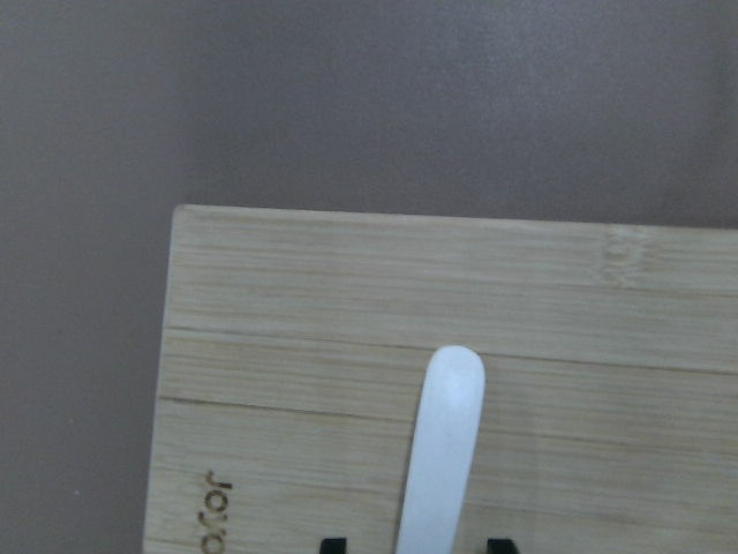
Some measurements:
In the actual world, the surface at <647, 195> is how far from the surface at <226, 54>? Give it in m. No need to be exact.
It comes to 0.16 meters.
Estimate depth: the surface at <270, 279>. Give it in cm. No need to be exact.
Estimated at 18 centimeters.
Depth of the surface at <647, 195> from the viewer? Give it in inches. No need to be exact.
About 7 inches.
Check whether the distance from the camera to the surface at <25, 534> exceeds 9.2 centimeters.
Yes.
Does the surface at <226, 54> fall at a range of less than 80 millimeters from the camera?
No.
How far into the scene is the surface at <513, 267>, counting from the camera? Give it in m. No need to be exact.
0.17 meters.
